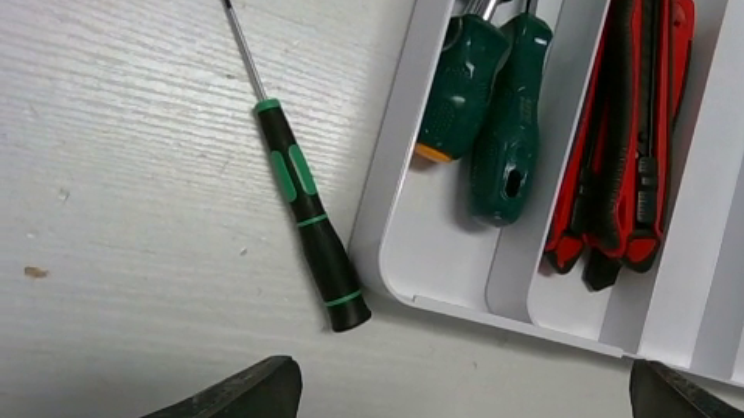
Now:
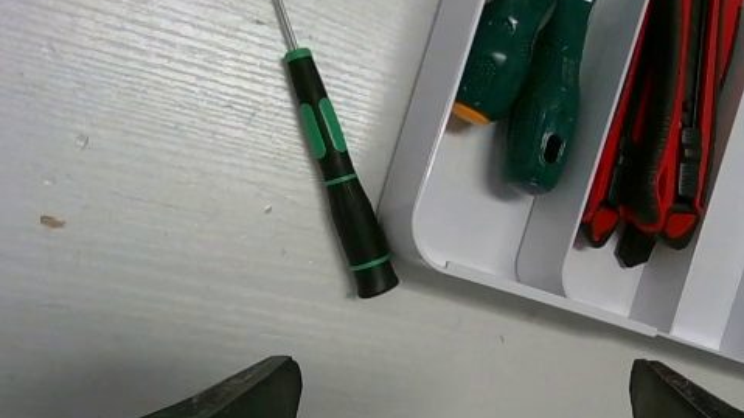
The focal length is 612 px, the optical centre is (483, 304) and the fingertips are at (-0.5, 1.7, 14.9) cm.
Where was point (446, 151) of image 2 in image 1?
[413, 189]
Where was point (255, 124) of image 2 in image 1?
[228, 171]
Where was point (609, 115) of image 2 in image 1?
[567, 149]
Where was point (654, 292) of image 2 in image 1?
[621, 315]
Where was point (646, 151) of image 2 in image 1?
[605, 181]
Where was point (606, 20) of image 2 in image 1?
[561, 60]
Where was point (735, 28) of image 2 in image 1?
[686, 61]
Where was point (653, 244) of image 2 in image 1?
[618, 268]
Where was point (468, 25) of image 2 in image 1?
[427, 71]
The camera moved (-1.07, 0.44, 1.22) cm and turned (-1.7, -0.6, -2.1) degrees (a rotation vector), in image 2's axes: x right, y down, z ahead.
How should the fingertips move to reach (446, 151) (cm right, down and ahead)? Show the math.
Same point in image 1: (413, 189)
Lens distortion: small
With the camera's turn undone = (413, 189) rotated by (1.7, 0.6, 2.1) degrees = (424, 168)
Shift in x = 424 - 446 = -22 px
Pixels from centre = 424 - 483 = -59 px
Depth = (focal length * move right - pixels from centre * move ahead) / shift = (612 * (-1.07) - (-59) * 1.22) / (-22) = (-654.84 - (-71.98)) / (-22) = -582.86 / (-22) = 26.5 cm
Right of the camera = (x - centre x) * depth / focal length = (446 - 483) * 26.5 / 612 = -1.6 cm
Down from the camera = (y - centre y) * depth / focal length = (151 - 304) * 26.5 / 612 = -6.6 cm
From the fingertips = (right, down, depth) - fingertips = (-1.6, -6.6, 26.5) - (-0.5, 1.7, 14.9) = (-1.1, -8.3, 11.6) cm
Between the fingers? no
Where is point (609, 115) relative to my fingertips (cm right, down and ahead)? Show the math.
Same point in image 1: (567, 149)
Lens distortion: small
With the camera's turn undone = (567, 149) rotated by (1.7, 0.6, 2.1) degrees = (580, 133)
Shift in x = 580 - 609 = -29 px
Pixels from centre = 580 - 483 = 97 px
Depth = (focal length * move right - pixels from centre * move ahead) / shift = (612 * (-1.07) - 97 * 1.22) / (-29) = (-654.84 - 118.34) / (-29) = -773.18 / (-29) = 26.7 cm
Right of the camera = (x - centre x) * depth / focal length = (609 - 483) * 26.7 / 612 = 5.5 cm
Down from the camera = (y - centre y) * depth / focal length = (115 - 304) * 26.7 / 612 = -8.2 cm
From the fingertips = (right, down, depth) - fingertips = (5.5, -8.2, 26.7) - (-0.5, 1.7, 14.9) = (6.0, -9.9, 11.8) cm
Between the fingers? no
